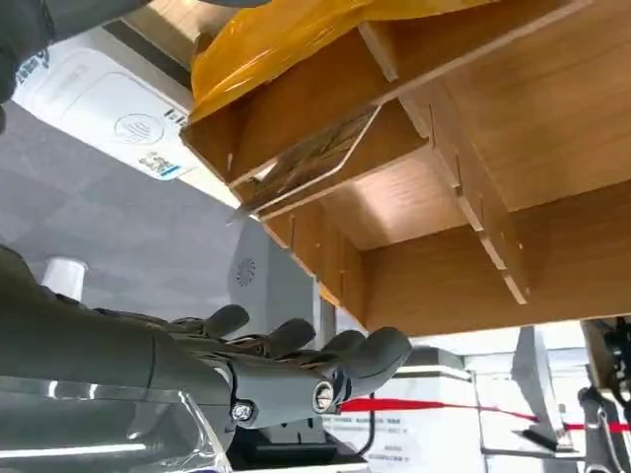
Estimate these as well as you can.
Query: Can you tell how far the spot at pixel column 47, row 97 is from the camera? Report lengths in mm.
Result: approx. 217 mm
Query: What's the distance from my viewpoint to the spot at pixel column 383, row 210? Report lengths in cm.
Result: approx. 25.4 cm
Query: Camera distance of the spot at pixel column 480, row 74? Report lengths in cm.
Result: approx. 18.2 cm
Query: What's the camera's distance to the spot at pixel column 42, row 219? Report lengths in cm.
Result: approx. 213.7 cm
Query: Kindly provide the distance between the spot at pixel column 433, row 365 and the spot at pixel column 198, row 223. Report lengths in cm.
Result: approx. 382.8 cm
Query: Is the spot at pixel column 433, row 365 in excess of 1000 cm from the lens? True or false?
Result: false
